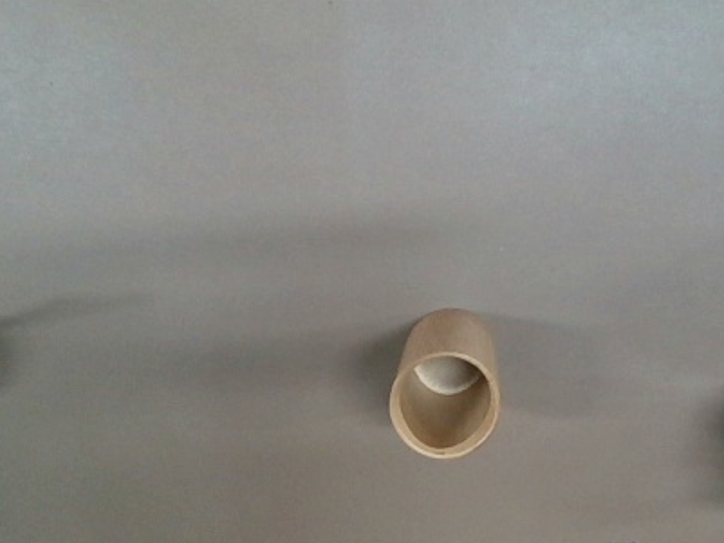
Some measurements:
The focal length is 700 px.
The spot at pixel [446, 195] has a depth from the camera of 588 mm.
The spot at pixel [631, 269] has a depth from the camera of 577 mm.
The scene depth at the spot at pixel [614, 175] is 563 mm.
Between the spot at pixel [596, 116] and the spot at pixel [289, 412], the one lying at greater depth is the spot at pixel [289, 412].
The distance of the spot at pixel [446, 195] from the spot at pixel [354, 233] is about 85 mm.
